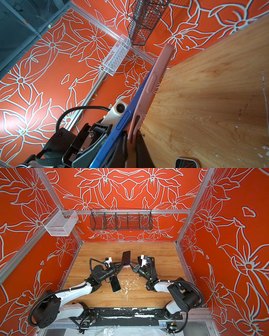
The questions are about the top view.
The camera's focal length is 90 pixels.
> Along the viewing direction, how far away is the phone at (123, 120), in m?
Close to 0.085 m.
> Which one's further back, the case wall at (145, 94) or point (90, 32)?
Farther: point (90, 32)
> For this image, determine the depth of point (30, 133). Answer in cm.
Depth: 57.6 cm.
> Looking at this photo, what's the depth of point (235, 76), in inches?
Roughly 10.6 in from the viewpoint.
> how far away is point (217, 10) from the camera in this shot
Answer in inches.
Maybe 14.1 in.
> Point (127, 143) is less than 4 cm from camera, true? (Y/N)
N
